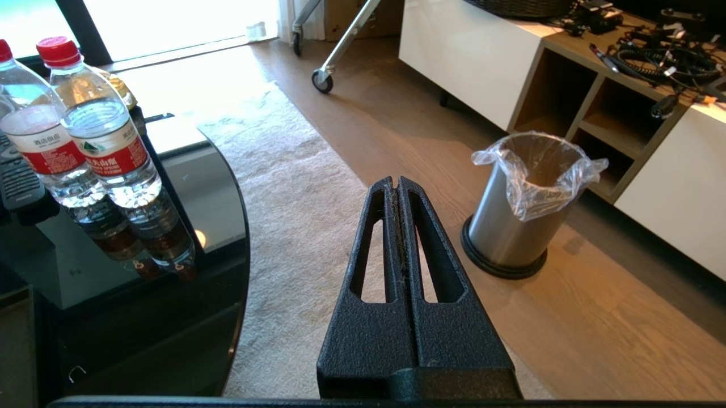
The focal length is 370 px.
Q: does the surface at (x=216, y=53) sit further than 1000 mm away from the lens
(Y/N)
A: Y
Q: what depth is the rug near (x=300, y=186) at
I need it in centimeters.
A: about 115.1 cm
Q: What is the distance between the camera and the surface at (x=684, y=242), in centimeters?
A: about 86.6 cm
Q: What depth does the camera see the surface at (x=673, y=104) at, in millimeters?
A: about 754 mm
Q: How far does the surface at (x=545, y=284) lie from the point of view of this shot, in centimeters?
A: about 93.8 cm
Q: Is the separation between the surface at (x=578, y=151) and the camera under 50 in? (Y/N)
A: Y
